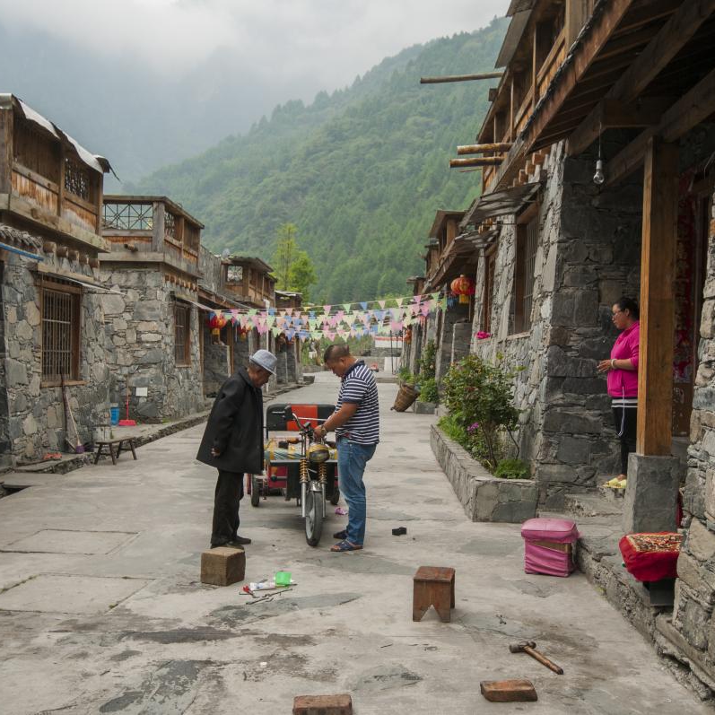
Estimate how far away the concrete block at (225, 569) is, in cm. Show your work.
Edge pixels: (200, 566), (245, 566)
Actual span ≈ 32.1 cm
Apparent span = 245 − 200 = 45 px
Focal length ≈ 790 px
Distance from the camera = focal length × actual span / apparent span = 790 × 32.1 / 45 = 563.5 cm
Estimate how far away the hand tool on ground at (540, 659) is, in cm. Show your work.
Edge pixels: (509, 645), (564, 671)
Actual span ≈ 32.5 cm
Apparent span = √((564 − 509)² + (671 − 645)²) = 61 px
Distance from the camera = focal length × actual span / apparent span = 790 × 32.5 / 61 = 420.9 cm
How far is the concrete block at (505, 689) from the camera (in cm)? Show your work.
Edge pixels: (479, 691), (536, 689)
Actual span ≈ 26.0 cm
Apparent span = √((536 − 479)² + (691 − 689)²) = 57 px
Distance from the camera = focal length × actual span / apparent span = 790 × 26.0 / 57 = 360.4 cm
